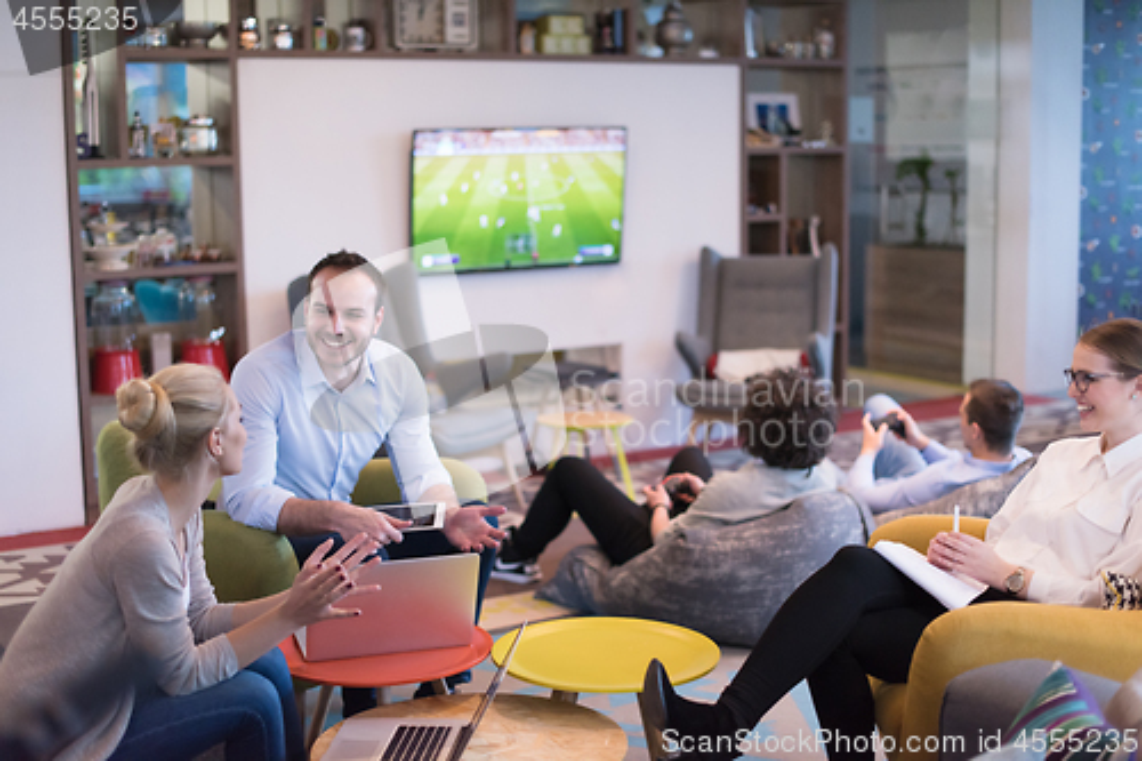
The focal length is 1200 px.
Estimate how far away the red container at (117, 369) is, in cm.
489.5
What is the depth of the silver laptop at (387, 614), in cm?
224.8
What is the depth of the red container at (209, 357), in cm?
507.4
